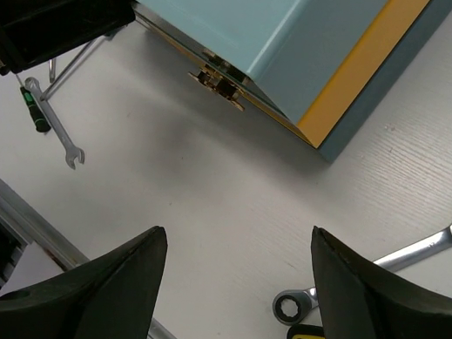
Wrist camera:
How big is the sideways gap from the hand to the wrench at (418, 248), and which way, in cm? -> 16.4 centimeters right, approximately.
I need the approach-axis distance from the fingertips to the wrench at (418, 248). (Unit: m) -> 0.086 meters along the approach axis.
